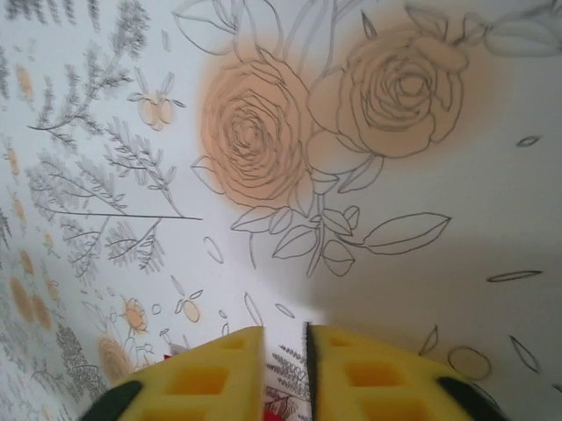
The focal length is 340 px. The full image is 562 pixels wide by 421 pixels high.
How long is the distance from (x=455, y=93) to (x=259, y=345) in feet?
0.22

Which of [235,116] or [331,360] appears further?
[235,116]

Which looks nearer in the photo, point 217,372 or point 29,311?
point 217,372

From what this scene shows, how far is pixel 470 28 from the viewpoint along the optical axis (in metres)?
0.06

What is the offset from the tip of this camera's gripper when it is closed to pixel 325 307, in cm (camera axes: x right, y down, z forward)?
(1.1, -0.8, 0.3)

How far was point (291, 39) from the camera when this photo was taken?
0.08m

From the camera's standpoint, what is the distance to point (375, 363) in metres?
0.07

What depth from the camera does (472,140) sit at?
66 mm

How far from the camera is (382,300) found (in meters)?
0.09

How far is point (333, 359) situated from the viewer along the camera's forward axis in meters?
0.07

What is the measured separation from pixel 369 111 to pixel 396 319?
50mm

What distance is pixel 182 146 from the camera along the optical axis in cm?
11.5

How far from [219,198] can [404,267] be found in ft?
0.20

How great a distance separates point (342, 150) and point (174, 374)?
0.06 metres

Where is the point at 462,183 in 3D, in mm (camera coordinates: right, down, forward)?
(36, -5, 68)

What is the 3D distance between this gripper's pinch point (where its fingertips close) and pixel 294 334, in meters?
0.01

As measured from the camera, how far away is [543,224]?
62 millimetres

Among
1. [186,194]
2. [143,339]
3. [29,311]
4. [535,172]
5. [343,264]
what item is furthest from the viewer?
[29,311]

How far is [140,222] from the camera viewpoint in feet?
0.47

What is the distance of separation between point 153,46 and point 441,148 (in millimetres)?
96

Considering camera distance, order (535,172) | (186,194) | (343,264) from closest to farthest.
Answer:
(535,172), (343,264), (186,194)

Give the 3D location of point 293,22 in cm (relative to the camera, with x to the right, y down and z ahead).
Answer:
(0.2, -4.5, 8.1)

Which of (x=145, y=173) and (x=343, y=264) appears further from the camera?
(x=145, y=173)

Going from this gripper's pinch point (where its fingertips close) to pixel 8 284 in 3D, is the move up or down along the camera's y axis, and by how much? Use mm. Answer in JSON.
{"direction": "down", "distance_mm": 29}

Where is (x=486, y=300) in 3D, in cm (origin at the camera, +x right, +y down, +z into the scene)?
(4.3, 1.9, 7.1)

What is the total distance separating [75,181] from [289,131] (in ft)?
0.43

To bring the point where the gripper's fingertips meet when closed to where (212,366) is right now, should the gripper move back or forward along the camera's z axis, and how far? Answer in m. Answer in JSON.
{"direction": "back", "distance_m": 0.024}
